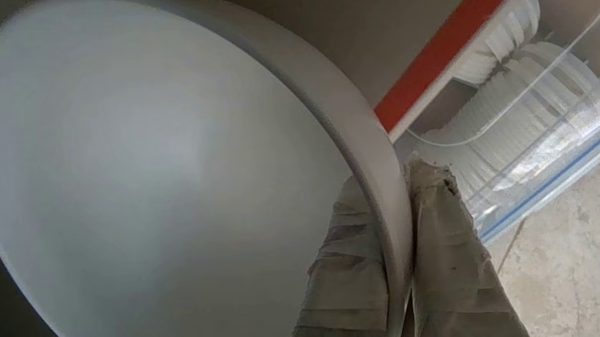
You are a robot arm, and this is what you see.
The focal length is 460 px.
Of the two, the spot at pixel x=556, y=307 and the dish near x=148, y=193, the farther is the spot at pixel x=556, y=307.
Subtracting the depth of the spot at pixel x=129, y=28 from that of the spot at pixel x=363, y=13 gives two centimetres.
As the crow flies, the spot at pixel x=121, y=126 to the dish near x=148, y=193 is three centimetres.
